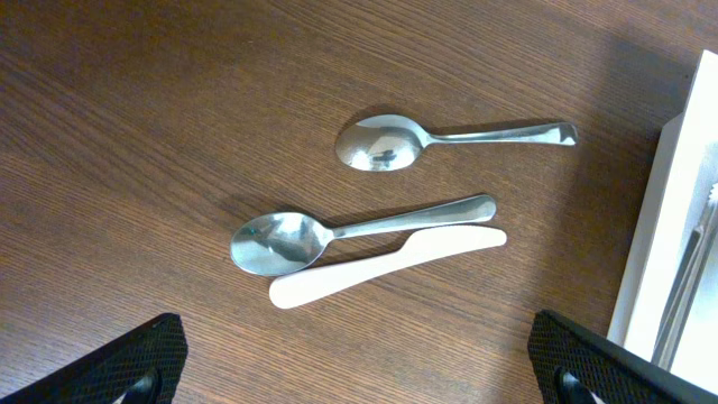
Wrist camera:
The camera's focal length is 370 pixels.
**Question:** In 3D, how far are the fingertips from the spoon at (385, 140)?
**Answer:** 191 mm

